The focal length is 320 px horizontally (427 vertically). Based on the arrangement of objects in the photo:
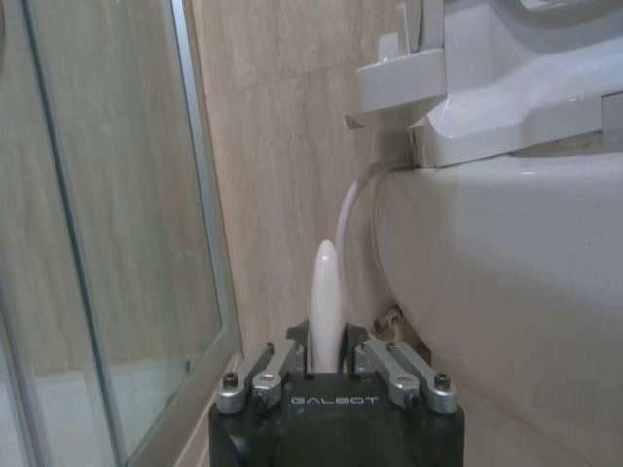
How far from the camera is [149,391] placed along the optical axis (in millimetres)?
498

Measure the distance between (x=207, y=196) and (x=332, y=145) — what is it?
271mm

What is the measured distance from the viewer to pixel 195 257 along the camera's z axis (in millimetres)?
646

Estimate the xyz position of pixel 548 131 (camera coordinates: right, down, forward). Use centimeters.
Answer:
(23.2, -8.2, 30.4)

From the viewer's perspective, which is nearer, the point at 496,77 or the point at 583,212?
the point at 583,212

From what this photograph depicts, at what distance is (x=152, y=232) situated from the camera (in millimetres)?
570

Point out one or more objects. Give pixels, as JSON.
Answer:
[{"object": "toilet brush", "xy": [324, 304]}]

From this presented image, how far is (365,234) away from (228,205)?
0.296m

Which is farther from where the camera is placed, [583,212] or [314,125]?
[314,125]

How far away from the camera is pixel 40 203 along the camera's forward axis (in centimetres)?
72.2

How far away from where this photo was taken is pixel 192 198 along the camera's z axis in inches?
25.26

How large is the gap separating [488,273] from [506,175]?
59 mm

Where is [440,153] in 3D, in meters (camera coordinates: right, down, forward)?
(0.124, -0.065, 0.304)

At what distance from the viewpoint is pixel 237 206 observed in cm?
65.4

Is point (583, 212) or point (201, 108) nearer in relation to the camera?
point (583, 212)

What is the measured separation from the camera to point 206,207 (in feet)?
2.162

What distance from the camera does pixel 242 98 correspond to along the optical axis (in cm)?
64.4

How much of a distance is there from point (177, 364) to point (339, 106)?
48.5 centimetres
